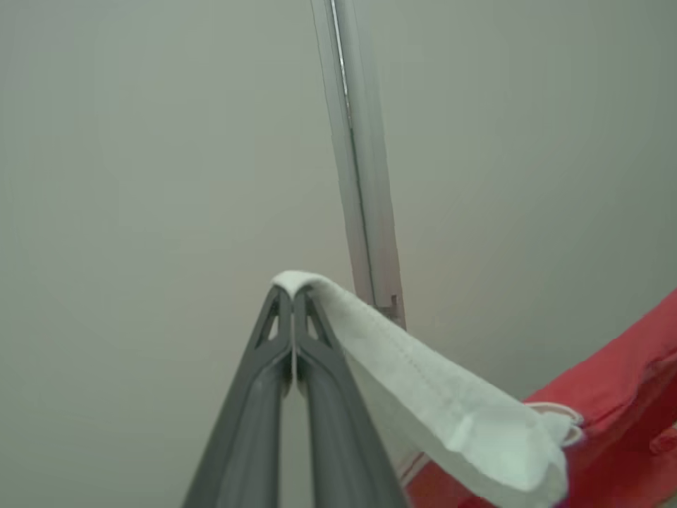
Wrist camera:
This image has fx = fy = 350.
**So how far away from us is the pale wall at (24, 176) in this picture? Report lengths in mm. Number only.**
308

**camera-to-point (397, 76) minus camera-to-point (74, 21)? Report lengths in mm. Number only.**
142

**Which is closest to the camera between point (147, 36) and point (619, 75)?**
point (147, 36)

**I'd like the distance from the camera to point (142, 154). Report lengths in mm. Number only.**
352

**The pale wall at (24, 176) and point (96, 106): distance? Report lengths in mm. Number only.**
100

**Identify whichever of point (489, 279) and point (96, 106) lies farther from the camera.**
point (489, 279)

